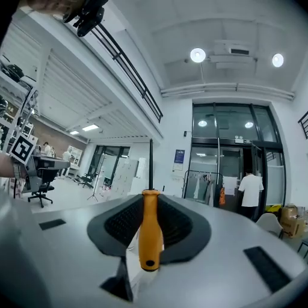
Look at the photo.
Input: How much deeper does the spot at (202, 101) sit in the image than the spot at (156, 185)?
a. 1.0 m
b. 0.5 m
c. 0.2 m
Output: b
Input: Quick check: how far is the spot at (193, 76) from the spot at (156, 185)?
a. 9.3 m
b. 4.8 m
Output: b
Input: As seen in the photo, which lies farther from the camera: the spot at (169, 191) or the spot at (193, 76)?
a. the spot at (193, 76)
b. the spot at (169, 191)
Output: a
